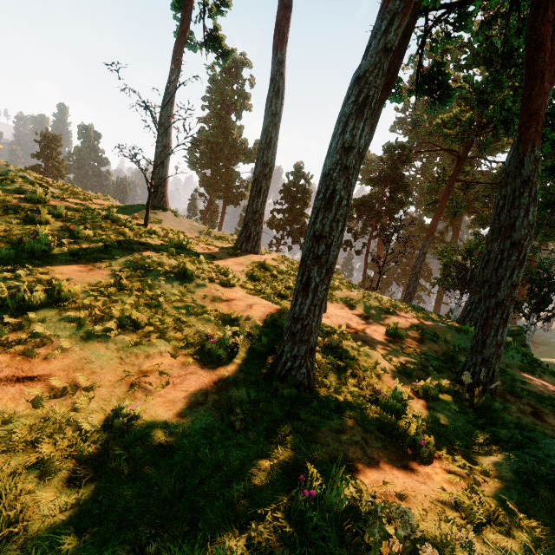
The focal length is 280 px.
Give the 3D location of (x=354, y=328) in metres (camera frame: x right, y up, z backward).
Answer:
(2.66, -1.76, -9.62)

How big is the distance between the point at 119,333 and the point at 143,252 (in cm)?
424

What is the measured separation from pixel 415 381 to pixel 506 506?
3.60 metres

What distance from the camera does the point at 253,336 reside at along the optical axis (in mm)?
6113

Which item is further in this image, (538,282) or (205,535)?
(538,282)

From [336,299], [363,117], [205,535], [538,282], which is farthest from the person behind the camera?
[538,282]

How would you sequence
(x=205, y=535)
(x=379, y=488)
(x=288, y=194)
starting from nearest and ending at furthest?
1. (x=205, y=535)
2. (x=379, y=488)
3. (x=288, y=194)

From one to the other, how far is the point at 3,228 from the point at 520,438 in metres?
12.4

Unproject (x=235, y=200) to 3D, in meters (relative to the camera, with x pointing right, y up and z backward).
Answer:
(-7.99, 14.59, -52.75)

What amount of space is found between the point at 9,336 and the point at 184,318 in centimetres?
284

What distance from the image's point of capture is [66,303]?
5441mm

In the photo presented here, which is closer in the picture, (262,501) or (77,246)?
(262,501)

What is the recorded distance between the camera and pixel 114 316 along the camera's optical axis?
545 cm

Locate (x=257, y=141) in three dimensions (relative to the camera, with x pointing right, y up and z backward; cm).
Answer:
(-365, 2540, -5194)

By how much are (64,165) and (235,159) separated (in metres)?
36.9

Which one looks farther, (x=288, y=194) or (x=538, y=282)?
(x=288, y=194)

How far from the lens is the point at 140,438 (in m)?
3.29

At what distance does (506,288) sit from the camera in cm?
654

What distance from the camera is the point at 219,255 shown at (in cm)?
1351

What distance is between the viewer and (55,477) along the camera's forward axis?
2.66 m

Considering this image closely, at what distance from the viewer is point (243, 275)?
1148cm

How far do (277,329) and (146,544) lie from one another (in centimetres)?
441

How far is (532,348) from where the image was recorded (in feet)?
232
